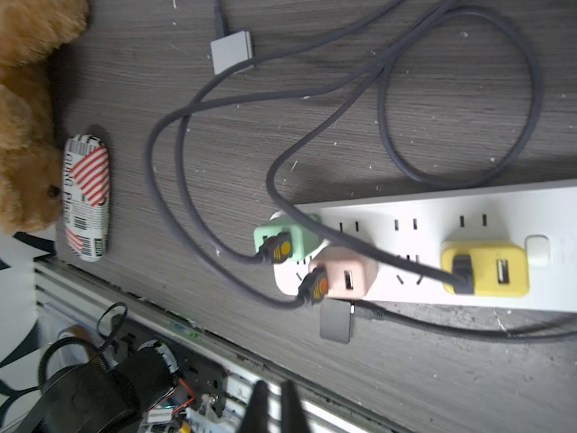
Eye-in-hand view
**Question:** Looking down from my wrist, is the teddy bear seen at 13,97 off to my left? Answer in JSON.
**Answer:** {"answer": true}

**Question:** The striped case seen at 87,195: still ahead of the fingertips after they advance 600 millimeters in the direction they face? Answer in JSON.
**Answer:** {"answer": false}

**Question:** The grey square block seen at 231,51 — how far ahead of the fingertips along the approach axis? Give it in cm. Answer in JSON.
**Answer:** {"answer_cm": 25.2}

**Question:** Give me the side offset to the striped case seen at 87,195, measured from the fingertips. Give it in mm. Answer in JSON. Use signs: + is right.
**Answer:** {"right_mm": -253}

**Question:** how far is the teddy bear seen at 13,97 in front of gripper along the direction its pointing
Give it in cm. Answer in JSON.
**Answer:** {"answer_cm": 30.0}

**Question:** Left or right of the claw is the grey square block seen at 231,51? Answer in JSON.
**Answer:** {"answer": "left"}

